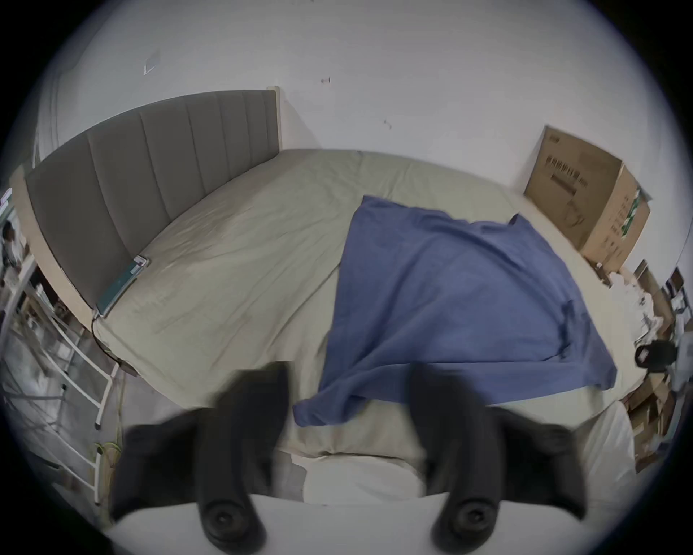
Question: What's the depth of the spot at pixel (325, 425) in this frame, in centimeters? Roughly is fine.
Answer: Roughly 16 centimeters.

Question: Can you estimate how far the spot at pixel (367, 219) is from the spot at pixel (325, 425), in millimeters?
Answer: Estimated: 379 millimeters.

